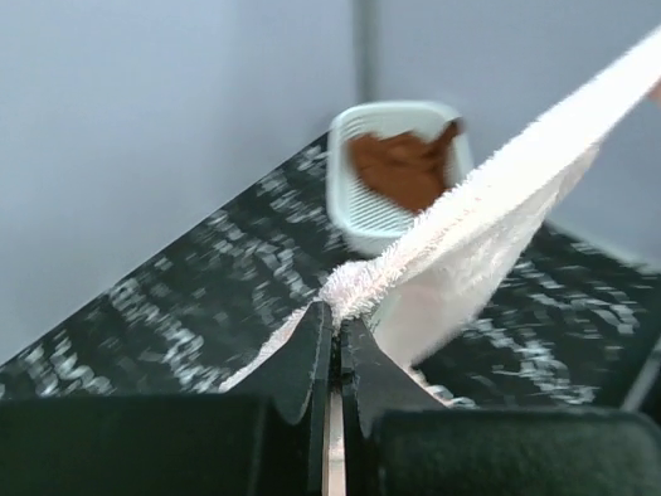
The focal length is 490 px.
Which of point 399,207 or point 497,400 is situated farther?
point 399,207

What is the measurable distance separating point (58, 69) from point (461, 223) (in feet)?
2.116

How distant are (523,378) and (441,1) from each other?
635mm

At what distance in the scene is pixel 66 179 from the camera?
0.700 meters

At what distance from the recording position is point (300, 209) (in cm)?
94.2

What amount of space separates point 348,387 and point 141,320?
794 mm

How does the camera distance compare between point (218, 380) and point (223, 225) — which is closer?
point (218, 380)

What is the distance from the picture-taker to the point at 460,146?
0.902 metres

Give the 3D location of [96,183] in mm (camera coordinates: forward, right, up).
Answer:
(740, -349, 97)

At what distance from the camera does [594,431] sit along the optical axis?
33 mm

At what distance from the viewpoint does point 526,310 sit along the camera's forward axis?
764 mm

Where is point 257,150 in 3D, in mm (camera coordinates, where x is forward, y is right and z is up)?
(960, -141, 189)

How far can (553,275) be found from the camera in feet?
2.632

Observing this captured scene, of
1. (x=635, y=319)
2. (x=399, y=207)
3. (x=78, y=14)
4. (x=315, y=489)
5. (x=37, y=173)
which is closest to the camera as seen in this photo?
(x=315, y=489)

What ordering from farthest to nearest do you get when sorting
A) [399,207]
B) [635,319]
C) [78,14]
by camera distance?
[399,207]
[635,319]
[78,14]

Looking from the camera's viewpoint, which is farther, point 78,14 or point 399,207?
point 399,207

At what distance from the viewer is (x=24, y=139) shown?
631mm

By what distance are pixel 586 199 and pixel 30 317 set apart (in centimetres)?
95.7

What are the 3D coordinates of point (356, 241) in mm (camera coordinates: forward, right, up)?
(829, 45, 12)

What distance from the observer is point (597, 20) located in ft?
2.241

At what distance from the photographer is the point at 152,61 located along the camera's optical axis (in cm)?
70.6

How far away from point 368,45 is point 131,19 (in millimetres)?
505

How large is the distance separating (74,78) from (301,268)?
17.09 inches
